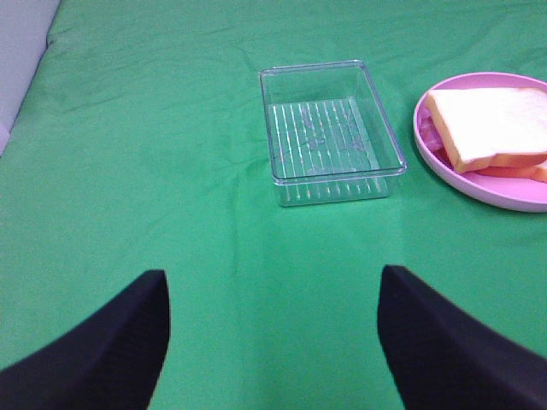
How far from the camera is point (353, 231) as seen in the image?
42.2cm

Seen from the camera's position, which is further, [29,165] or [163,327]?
[29,165]

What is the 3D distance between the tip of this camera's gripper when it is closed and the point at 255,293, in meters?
0.27

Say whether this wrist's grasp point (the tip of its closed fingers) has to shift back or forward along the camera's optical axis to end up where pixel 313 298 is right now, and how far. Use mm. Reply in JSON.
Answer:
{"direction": "forward", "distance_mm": 256}

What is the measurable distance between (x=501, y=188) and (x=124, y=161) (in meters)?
0.42

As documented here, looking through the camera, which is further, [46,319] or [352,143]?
[352,143]

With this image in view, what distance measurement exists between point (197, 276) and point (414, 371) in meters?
0.32

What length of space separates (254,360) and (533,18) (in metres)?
0.68

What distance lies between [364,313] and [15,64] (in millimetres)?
551

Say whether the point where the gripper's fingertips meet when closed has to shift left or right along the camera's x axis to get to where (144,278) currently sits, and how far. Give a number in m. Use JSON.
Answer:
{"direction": "left", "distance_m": 0.033}

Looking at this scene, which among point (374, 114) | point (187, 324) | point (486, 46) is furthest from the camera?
point (486, 46)

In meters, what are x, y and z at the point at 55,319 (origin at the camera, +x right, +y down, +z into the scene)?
(-0.188, 0.116, 0.372)

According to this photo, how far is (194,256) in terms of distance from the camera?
0.41 metres

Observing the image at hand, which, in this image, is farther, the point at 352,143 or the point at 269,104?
the point at 269,104

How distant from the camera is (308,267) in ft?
1.30

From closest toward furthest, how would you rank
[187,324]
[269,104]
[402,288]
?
[402,288] → [187,324] → [269,104]

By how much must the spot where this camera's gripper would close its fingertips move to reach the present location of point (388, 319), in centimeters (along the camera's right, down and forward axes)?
(3.1, 0.3, -0.9)

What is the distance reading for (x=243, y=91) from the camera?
0.58m

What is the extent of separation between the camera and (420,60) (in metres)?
0.61

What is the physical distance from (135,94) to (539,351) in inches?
20.98

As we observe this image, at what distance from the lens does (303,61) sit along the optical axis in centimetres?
61.8

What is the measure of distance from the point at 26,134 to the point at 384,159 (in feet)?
1.43

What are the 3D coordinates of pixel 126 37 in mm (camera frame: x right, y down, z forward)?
(-231, -237, 674)

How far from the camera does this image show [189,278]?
0.39m

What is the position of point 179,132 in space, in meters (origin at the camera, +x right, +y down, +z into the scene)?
(-0.115, -0.067, 0.525)

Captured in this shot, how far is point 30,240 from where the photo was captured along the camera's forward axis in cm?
42.7

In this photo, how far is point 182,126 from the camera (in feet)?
1.75
